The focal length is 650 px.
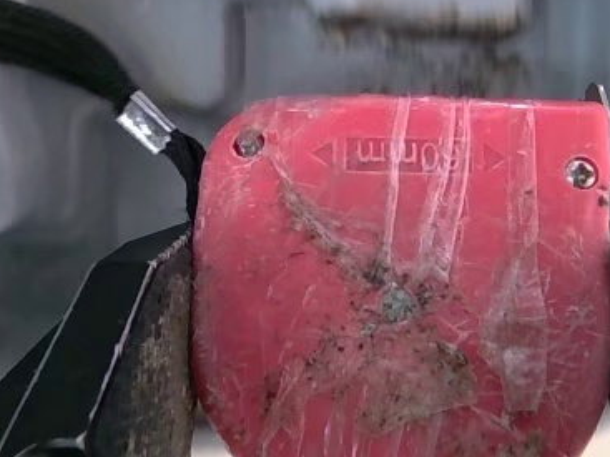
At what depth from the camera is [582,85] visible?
0.10 metres

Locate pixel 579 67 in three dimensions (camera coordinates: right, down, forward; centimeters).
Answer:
(4.3, -2.5, 10.0)

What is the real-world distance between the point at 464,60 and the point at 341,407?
0.186 feet

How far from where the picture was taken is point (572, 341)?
8.1cm

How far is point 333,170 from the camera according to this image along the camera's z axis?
0.08 meters

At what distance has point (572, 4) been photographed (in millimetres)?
98

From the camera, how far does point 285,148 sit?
8.5cm

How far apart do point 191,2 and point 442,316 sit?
57 millimetres

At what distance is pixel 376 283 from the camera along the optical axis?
0.08 metres

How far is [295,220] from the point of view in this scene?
8.4cm

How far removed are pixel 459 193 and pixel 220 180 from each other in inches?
1.23

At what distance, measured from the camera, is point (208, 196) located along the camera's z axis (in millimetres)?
87

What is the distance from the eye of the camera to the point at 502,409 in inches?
3.14

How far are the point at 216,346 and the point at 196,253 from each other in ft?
0.04

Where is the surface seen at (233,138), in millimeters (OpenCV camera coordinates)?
(-9, -12, 87)

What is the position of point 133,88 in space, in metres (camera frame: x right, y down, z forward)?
(-0.025, -0.020, 0.095)

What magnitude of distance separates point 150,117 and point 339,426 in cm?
5.0

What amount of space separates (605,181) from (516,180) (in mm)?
12
